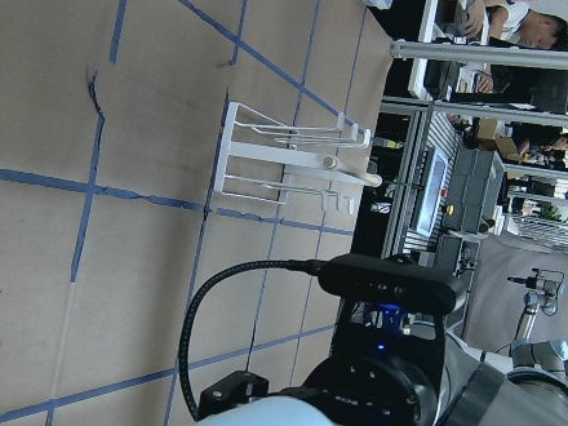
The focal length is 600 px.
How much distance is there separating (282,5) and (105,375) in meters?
0.613

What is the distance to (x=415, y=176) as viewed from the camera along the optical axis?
6.826 ft

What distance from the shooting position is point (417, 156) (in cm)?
206.1

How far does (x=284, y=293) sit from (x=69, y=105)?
66.7 centimetres

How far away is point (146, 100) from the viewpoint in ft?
2.304

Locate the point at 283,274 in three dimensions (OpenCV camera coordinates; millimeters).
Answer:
(-1, 119, 1148)

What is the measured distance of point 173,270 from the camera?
81.2 centimetres

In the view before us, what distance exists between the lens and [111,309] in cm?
71.0

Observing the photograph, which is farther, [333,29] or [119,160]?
[333,29]

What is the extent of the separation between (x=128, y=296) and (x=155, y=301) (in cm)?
6.0

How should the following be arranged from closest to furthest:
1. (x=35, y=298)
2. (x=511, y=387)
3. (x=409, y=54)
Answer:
(x=511, y=387)
(x=35, y=298)
(x=409, y=54)

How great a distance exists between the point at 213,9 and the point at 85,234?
34.4cm

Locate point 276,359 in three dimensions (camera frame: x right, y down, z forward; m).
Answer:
(-0.014, 0.298, 1.199)

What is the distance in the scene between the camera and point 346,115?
1.307 m

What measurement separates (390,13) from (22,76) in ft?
3.819

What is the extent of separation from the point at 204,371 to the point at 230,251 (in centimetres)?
19.6

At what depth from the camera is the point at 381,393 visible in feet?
1.067

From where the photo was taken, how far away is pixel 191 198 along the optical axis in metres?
0.822

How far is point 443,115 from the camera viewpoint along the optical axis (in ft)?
7.235

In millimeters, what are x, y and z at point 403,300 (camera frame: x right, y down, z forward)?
(69, 50, 342)

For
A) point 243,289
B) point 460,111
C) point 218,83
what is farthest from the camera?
point 460,111

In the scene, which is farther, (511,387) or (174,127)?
(174,127)

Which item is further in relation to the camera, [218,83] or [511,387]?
[218,83]
